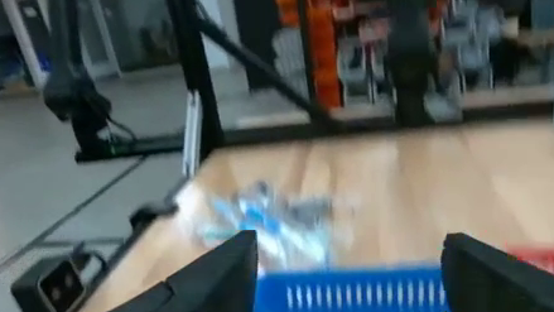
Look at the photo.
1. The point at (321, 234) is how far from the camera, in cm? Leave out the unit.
42.9
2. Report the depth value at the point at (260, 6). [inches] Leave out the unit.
148.6
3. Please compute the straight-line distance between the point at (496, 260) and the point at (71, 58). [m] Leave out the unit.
0.800
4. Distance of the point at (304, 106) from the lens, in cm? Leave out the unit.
71.6
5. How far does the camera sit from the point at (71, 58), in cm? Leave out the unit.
74.4
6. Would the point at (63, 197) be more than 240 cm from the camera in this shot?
Yes.
